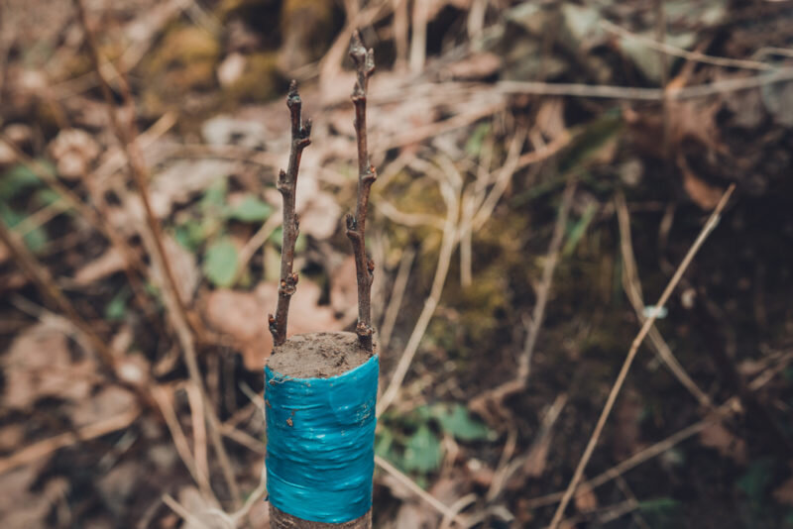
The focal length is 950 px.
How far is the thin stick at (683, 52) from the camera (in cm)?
45.9
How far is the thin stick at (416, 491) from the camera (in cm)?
42.5
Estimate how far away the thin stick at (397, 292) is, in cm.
59.5
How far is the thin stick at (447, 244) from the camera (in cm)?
58.4
